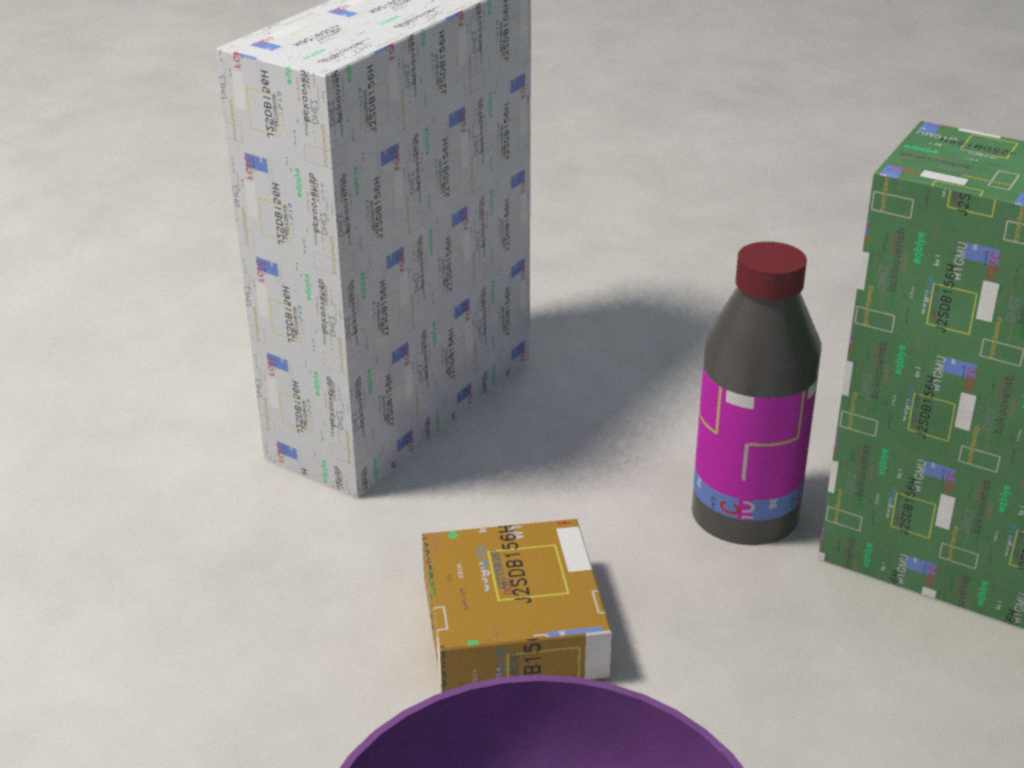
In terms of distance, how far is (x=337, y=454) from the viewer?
2.324ft

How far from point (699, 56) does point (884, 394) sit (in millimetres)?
687

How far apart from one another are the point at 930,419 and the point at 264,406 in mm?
322

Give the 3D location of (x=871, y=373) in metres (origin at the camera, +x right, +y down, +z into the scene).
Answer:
(0.153, -0.004, 0.612)

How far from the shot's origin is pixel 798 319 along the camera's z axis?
0.633m

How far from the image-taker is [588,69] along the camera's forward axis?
121.4 cm

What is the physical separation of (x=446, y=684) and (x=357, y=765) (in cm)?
11.0

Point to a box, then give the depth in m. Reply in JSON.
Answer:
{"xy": [514, 603], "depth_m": 0.610}

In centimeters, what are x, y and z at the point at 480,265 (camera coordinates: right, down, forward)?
(-1.6, -6.1, 74.8)

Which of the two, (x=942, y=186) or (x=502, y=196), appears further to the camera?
(x=502, y=196)

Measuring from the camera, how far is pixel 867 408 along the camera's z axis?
0.622 m

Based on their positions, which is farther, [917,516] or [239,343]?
[239,343]

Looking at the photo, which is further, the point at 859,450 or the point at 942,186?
the point at 859,450

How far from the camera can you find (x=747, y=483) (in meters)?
0.665

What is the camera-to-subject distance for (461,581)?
62.2 cm

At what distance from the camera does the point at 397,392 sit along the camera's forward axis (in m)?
0.717

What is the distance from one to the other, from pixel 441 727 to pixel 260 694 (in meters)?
0.118

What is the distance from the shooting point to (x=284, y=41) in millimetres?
631
